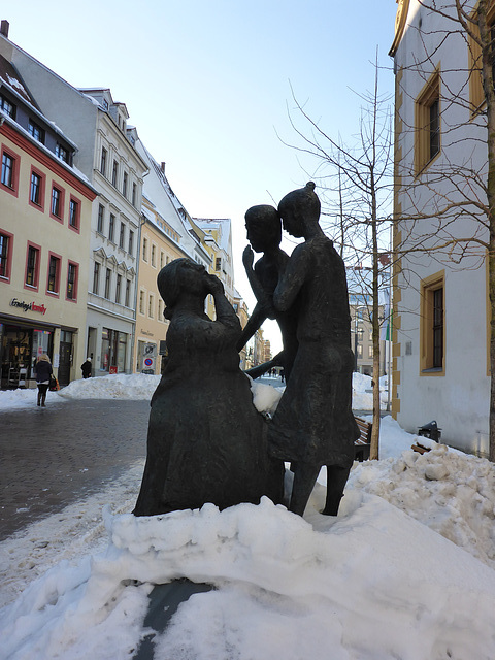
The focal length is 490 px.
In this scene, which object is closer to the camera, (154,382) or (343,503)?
(343,503)

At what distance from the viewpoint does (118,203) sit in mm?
28688

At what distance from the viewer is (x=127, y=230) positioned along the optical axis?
99.8 feet

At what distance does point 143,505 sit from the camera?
242 cm

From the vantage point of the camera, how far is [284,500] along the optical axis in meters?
2.58

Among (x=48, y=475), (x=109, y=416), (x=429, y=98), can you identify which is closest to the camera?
(x=48, y=475)

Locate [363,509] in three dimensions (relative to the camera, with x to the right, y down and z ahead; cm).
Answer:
(56, 88, 238)

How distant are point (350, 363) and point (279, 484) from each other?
74cm

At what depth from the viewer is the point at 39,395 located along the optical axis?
562 inches

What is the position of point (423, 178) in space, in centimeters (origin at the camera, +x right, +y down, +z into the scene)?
(351, -302, 977)

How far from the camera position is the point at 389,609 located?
1829 mm

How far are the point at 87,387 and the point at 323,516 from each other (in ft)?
59.5

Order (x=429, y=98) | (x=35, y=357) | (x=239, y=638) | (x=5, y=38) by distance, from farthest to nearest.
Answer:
(x=5, y=38) → (x=35, y=357) → (x=429, y=98) → (x=239, y=638)

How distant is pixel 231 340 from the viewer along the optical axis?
2508 mm

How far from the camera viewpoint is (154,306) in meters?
35.6

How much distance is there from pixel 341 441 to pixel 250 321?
2.64 ft

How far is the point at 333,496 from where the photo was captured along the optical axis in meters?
2.49

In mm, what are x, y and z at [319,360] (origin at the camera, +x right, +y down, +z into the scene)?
(341, 145, 2328)

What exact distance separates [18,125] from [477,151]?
17.0 metres

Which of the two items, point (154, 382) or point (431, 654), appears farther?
point (154, 382)

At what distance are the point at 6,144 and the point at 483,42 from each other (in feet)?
59.8

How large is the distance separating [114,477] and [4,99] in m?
18.3
